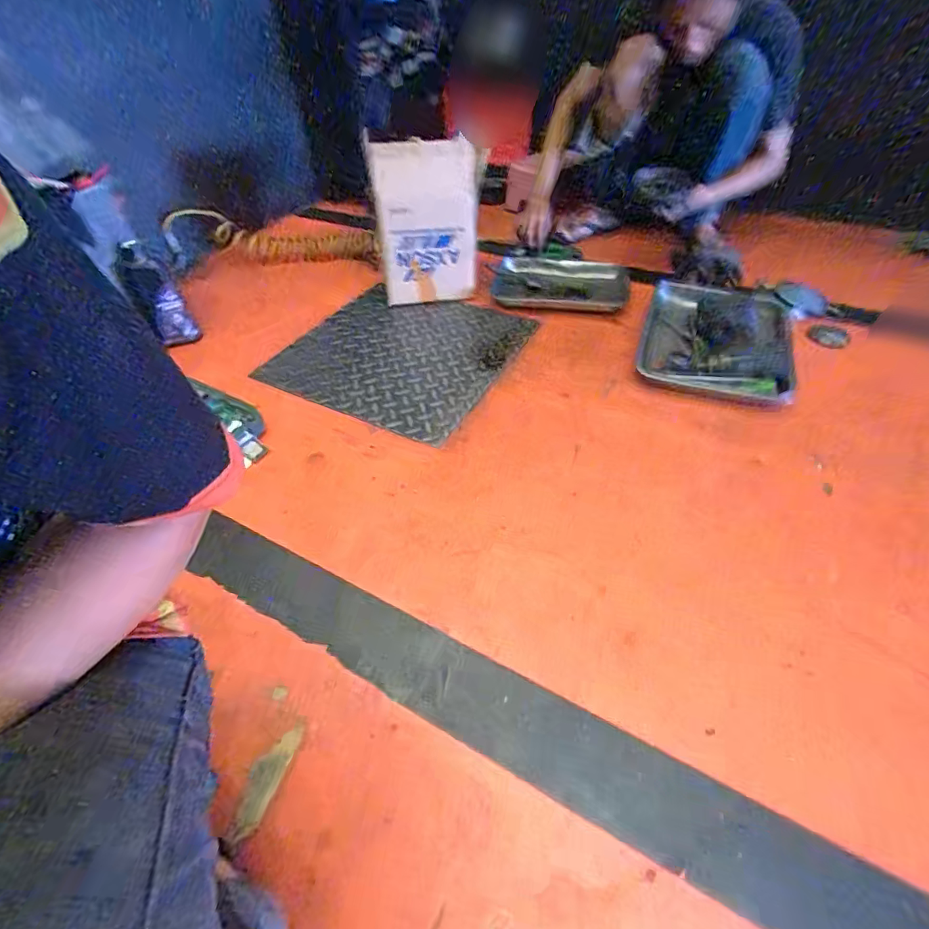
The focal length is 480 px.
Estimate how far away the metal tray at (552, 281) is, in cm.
128.3
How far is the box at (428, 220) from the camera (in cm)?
115.9
